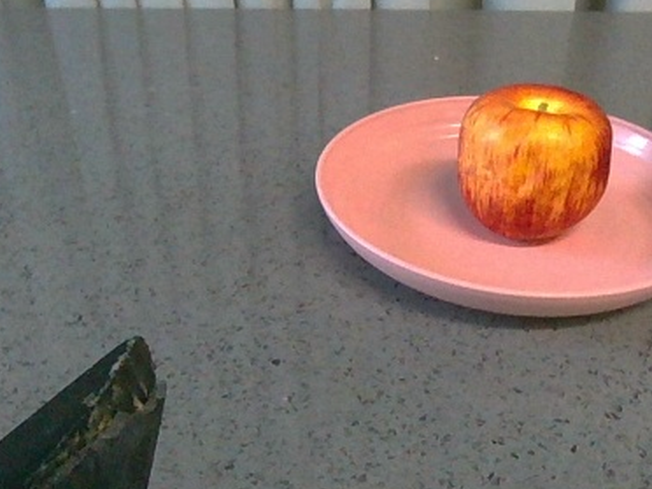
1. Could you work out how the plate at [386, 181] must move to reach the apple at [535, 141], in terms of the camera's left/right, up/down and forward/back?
0.060m to the right, 0.015m up, 0.081m back.
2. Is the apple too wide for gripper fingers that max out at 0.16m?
Nope.
